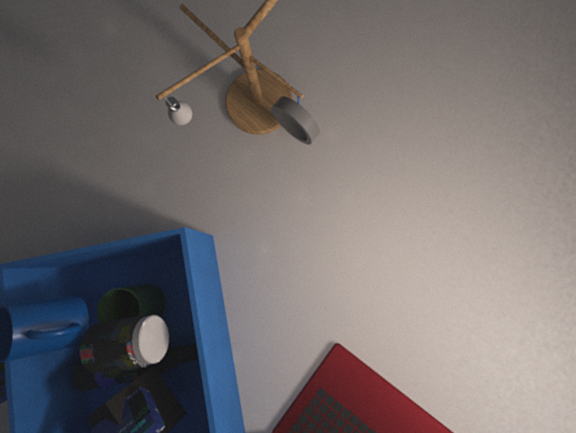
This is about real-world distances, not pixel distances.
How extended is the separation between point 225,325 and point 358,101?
53.1 centimetres

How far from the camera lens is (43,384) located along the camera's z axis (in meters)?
0.563

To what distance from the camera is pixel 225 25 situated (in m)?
0.755

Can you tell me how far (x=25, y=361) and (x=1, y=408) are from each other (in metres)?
0.247

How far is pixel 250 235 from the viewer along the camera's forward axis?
2.269 feet

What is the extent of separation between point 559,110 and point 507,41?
18.0 centimetres

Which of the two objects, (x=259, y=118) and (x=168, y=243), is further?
(x=259, y=118)

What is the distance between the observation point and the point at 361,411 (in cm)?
62.9

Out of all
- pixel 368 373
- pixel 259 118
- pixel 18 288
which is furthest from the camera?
pixel 259 118

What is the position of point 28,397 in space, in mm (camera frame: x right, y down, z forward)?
(-405, 283, 531)

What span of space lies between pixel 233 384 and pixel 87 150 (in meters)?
0.569

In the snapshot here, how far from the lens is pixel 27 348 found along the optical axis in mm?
465

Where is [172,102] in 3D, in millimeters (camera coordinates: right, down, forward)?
(-168, -165, 495)

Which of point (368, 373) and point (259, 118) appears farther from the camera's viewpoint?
point (259, 118)

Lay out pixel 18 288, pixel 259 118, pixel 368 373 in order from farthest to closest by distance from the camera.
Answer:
pixel 259 118
pixel 368 373
pixel 18 288

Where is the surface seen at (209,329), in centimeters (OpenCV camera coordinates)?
(-12.7, 18.3, 55.2)

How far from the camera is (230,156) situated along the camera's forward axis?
71.5 centimetres

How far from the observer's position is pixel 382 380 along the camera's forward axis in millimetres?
634

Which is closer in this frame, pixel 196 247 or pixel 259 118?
pixel 196 247

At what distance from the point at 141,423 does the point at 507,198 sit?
75.9cm

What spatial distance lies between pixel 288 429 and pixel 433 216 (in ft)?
1.621

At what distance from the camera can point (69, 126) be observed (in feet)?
2.425

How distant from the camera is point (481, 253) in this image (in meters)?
0.668
